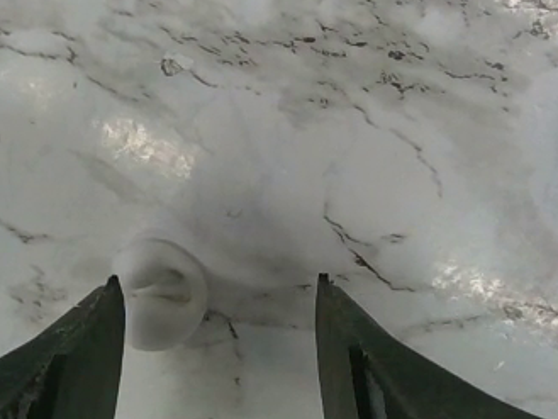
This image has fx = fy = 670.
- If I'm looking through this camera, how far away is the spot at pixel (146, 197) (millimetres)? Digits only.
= 165
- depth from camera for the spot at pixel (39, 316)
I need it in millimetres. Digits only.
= 179
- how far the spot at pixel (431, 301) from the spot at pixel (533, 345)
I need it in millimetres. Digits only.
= 27
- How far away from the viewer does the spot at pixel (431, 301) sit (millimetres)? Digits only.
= 165
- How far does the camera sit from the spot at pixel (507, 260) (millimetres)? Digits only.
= 160
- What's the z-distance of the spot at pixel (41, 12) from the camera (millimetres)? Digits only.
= 154
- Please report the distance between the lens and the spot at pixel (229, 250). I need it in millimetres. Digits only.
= 167
